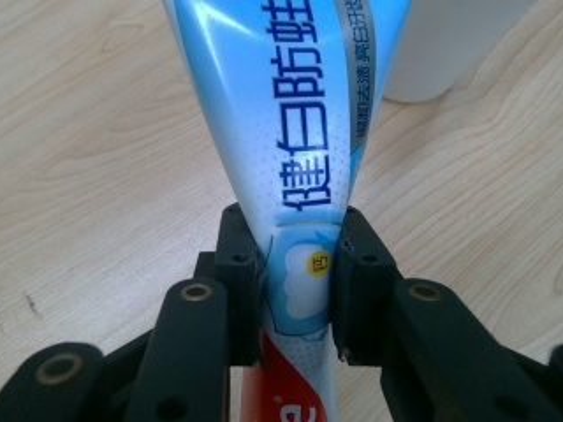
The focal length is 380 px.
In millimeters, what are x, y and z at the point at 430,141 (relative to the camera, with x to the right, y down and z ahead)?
(88, -41, 234)

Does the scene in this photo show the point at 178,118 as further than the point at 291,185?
Yes

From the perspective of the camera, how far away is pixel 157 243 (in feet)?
0.701

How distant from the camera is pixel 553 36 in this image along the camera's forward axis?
25.2 centimetres

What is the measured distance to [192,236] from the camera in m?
0.216

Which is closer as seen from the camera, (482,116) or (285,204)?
(285,204)

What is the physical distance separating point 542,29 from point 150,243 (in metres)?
0.276

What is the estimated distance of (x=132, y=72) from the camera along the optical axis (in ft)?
0.769

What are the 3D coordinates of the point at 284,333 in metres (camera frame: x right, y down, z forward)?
(0.000, 0.029, 0.091)

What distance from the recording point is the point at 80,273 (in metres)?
0.208

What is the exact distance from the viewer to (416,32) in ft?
0.576

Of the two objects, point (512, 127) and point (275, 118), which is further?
point (512, 127)

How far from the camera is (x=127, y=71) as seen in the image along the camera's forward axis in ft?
0.769

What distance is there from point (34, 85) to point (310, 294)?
0.238 m

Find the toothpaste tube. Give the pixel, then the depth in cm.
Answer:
(299, 159), 8.2 cm

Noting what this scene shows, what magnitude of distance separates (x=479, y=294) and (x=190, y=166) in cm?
17.7

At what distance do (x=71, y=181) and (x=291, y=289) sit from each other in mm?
186

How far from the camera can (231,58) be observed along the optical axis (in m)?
0.076
